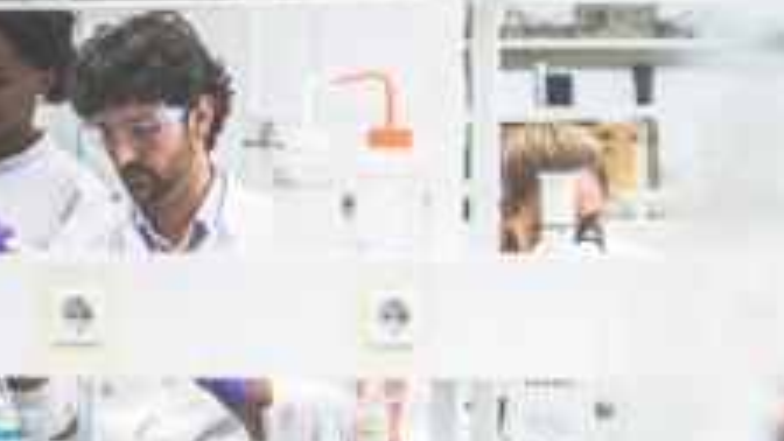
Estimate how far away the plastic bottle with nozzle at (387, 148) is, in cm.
167.9
